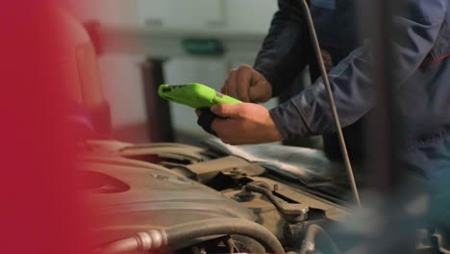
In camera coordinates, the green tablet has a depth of 2.0 m.
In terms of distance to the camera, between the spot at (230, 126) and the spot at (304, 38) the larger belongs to the spot at (304, 38).
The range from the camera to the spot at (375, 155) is 1.6 m.
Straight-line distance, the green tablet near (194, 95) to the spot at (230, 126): 0.1 m.
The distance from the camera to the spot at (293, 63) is 2.6 m.
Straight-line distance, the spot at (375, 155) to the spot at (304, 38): 1.0 m.
